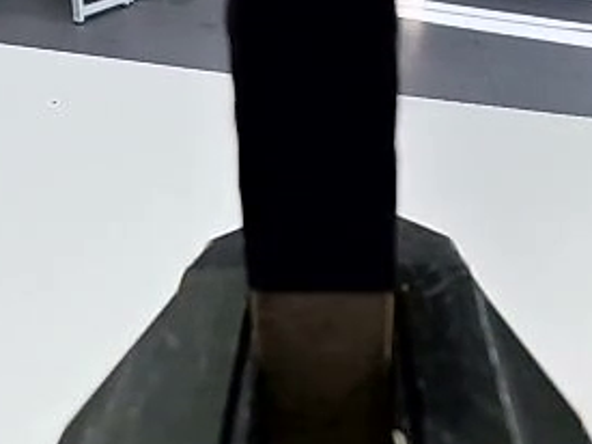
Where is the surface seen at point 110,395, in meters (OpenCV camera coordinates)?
(-0.017, 0.016, 0.063)

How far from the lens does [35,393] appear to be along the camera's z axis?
0.640 feet

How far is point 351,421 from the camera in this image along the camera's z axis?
0.214ft

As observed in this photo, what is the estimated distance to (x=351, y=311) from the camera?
0.198 feet

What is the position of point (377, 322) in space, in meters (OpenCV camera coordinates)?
(0.008, 0.009, 0.061)

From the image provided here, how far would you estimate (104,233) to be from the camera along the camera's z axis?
265 mm

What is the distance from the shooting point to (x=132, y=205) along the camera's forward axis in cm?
28.3

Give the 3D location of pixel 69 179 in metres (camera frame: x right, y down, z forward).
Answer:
(-0.101, -0.019, 0.300)

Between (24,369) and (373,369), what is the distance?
0.550ft

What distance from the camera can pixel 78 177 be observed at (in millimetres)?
303

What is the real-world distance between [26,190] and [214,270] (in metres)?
0.241

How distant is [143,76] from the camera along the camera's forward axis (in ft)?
1.361

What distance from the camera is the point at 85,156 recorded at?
0.320m

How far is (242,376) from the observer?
0.213 feet
